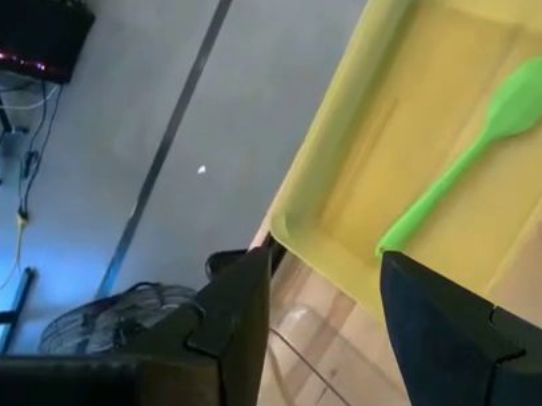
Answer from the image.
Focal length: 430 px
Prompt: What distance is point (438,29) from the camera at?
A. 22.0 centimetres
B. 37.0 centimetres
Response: B

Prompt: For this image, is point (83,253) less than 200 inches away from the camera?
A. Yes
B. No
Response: A

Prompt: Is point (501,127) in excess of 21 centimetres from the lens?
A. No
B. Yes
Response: B

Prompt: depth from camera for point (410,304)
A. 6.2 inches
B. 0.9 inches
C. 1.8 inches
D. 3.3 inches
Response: D

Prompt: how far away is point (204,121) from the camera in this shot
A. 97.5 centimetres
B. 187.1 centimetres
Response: B

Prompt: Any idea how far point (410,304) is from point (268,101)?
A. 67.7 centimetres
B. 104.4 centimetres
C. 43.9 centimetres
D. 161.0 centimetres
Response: D

